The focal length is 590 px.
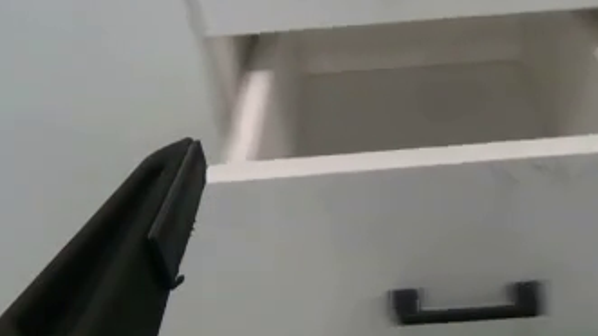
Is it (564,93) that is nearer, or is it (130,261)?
(130,261)

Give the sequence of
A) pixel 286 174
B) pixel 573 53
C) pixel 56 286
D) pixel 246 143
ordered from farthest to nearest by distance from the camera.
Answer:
pixel 573 53
pixel 246 143
pixel 286 174
pixel 56 286

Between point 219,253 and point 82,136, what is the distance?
0.249 metres

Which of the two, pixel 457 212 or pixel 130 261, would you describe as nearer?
pixel 130 261

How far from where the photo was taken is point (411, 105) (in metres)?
0.704

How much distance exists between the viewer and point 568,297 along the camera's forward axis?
38.5cm

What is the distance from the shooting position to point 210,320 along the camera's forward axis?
413mm

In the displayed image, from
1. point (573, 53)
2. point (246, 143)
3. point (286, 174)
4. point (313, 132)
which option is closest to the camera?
point (286, 174)

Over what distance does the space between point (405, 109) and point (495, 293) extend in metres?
0.349

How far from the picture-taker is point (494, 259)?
0.371 meters

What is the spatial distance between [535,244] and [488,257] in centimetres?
3.1

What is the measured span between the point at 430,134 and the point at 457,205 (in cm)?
32.3

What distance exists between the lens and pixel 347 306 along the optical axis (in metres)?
0.400

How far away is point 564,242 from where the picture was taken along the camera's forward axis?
36.0 cm

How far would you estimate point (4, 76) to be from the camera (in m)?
0.541

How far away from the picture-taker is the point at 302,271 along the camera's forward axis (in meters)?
0.385

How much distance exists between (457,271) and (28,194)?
0.425 metres

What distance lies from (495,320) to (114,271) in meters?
0.359

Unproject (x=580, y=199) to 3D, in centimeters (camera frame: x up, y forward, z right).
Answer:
(-1.9, 34.2, 17.1)

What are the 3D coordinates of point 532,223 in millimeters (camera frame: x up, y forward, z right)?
(-34, 353, 145)

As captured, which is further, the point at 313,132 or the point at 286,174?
the point at 313,132

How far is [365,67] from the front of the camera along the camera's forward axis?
0.754 meters

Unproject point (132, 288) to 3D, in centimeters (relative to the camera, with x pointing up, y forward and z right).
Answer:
(-1.9, 10.0, -2.6)
